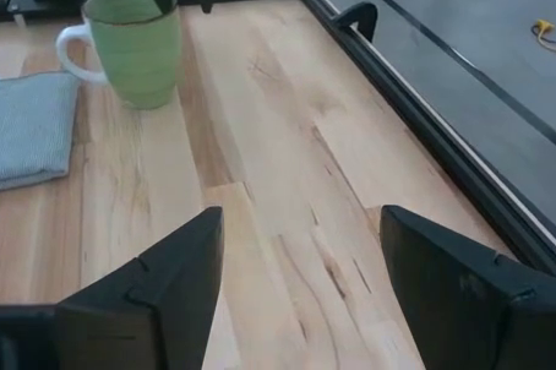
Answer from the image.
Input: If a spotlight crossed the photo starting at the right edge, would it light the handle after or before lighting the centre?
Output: after
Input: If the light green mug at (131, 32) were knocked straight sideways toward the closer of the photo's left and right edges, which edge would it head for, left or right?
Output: left
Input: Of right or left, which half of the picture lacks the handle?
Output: right
